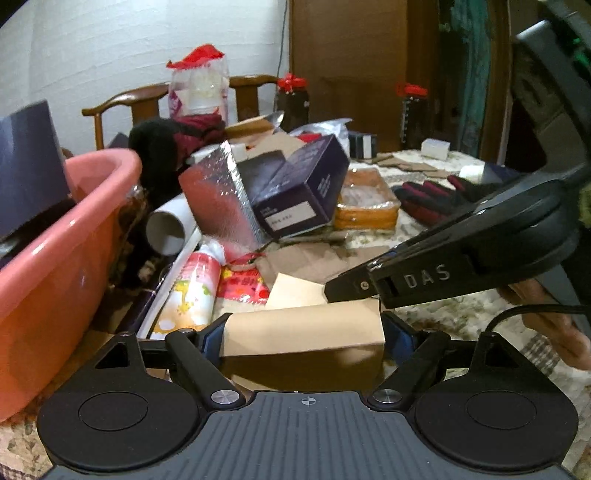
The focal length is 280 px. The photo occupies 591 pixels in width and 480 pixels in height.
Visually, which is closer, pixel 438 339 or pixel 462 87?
pixel 438 339

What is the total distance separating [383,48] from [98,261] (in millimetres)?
1038

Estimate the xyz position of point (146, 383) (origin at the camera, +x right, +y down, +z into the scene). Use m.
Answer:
(-0.041, 0.035, 0.056)

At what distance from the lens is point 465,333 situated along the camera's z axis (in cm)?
16.8

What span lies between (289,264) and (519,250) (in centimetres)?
18.2

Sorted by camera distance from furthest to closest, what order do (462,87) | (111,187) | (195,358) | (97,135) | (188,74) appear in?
(462,87) > (97,135) > (188,74) > (111,187) > (195,358)

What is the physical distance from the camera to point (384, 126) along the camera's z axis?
92.9 cm

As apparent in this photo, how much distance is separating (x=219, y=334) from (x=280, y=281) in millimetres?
81

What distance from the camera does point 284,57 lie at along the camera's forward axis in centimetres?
129.6

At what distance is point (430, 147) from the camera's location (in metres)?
0.57

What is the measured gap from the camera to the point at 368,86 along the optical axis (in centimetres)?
92.6

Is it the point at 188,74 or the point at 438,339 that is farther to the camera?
the point at 188,74

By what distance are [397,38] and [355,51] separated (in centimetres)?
24.3

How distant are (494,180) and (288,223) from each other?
282 millimetres

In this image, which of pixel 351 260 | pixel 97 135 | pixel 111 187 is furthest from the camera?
pixel 97 135

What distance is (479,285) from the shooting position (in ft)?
0.25

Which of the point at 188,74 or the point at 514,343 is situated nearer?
the point at 514,343

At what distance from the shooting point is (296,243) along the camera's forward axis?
251mm

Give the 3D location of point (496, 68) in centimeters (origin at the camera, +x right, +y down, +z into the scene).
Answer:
(98.0, -91.7, 93.1)

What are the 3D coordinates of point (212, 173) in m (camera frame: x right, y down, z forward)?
(-0.069, -0.055, 0.192)

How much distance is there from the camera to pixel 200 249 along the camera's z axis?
20.8 centimetres

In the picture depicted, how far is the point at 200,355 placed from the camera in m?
0.08

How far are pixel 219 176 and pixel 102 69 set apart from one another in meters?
1.36
